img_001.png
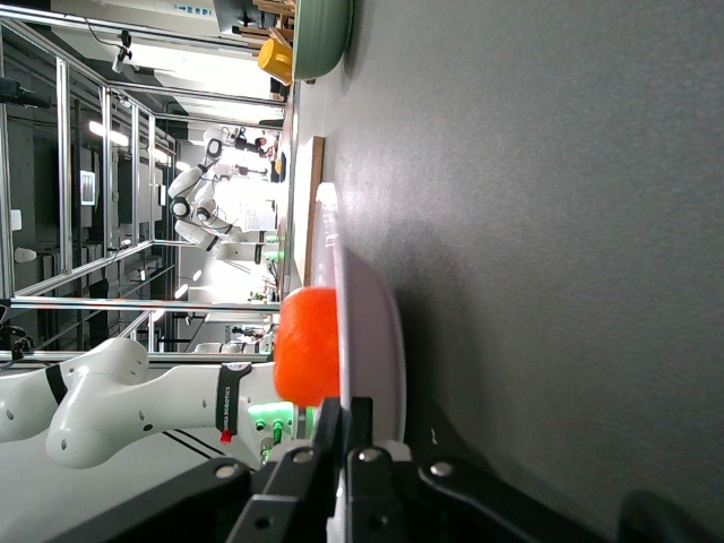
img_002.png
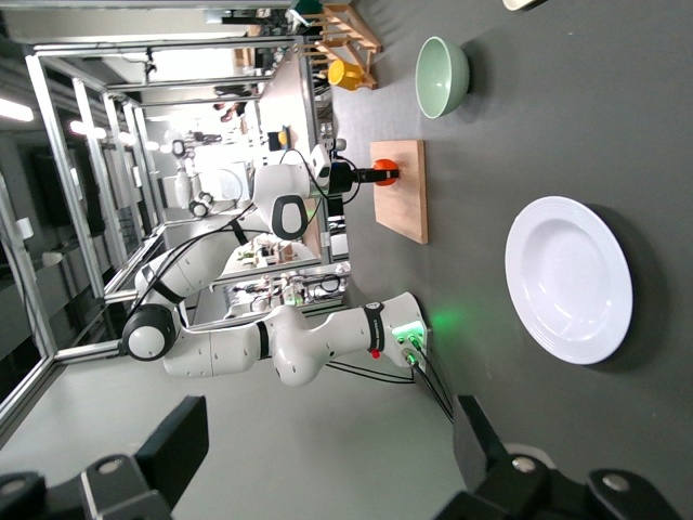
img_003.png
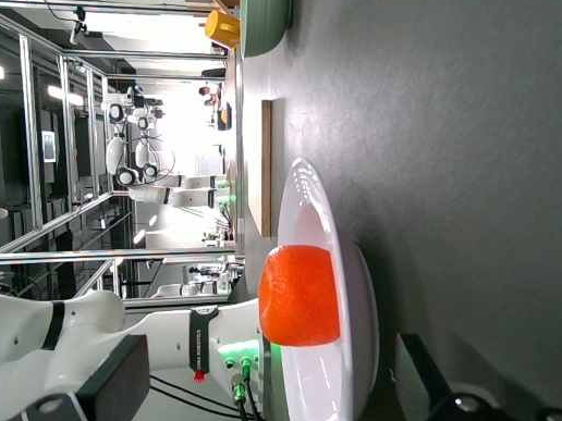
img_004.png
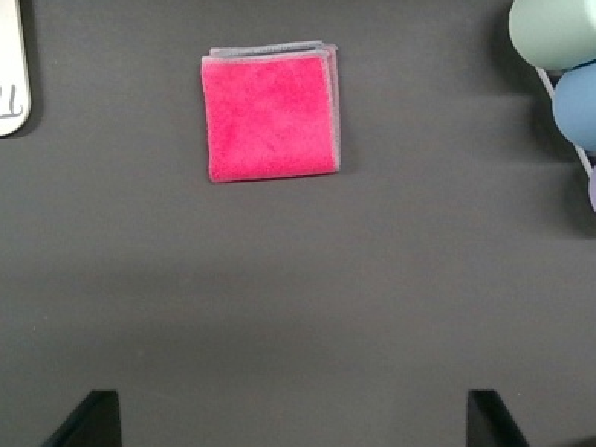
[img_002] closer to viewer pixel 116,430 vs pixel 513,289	Pixel 513,289.
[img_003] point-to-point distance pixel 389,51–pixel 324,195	8.4 centimetres.
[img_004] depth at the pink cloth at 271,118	53.8 centimetres.
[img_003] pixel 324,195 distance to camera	21.9 centimetres.
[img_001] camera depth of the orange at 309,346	20.6 centimetres.
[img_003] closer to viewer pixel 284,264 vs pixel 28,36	Pixel 284,264.
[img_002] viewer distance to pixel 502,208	69.1 centimetres.
